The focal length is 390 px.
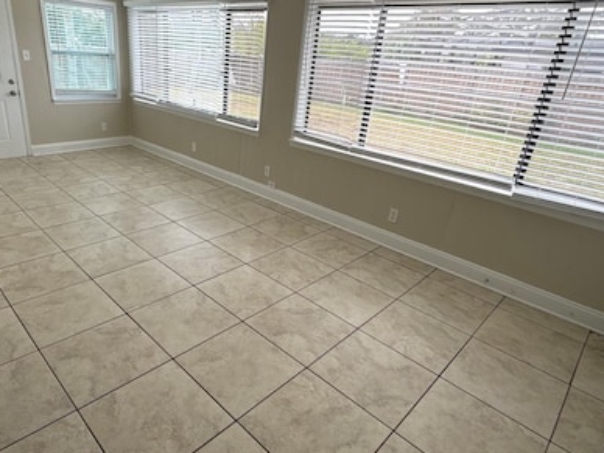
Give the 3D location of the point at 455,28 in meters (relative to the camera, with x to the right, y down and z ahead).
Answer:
(1.02, -1.36, 2.77)

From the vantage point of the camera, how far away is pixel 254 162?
13.9 feet

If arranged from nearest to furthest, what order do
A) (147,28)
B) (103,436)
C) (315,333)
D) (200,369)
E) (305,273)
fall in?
1. (103,436)
2. (200,369)
3. (315,333)
4. (305,273)
5. (147,28)

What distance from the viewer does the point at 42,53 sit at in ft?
14.6

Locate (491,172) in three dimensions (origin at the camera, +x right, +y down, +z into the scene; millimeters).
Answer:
(1292, -392, 2906)

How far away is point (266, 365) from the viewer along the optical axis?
2034 mm

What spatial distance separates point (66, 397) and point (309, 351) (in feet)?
4.01

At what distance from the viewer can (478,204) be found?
2.99m

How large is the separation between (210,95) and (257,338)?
10.7 ft

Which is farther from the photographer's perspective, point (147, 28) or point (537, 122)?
point (147, 28)

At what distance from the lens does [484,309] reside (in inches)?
112

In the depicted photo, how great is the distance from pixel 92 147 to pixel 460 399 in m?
5.43

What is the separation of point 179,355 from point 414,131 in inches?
93.4

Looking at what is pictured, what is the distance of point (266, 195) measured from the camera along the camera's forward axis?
4253mm

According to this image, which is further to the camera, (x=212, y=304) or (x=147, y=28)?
(x=147, y=28)

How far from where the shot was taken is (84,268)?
101 inches

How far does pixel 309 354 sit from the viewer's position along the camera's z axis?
2.16m

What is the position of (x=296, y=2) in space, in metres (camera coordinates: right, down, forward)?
(-0.08, -2.03, 3.44)

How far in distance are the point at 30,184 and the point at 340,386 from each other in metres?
3.85

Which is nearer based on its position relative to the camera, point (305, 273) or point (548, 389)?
point (548, 389)

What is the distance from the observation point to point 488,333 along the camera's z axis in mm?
2590

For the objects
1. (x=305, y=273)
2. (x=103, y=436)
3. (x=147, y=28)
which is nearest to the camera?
(x=103, y=436)

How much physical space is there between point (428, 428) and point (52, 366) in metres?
1.80
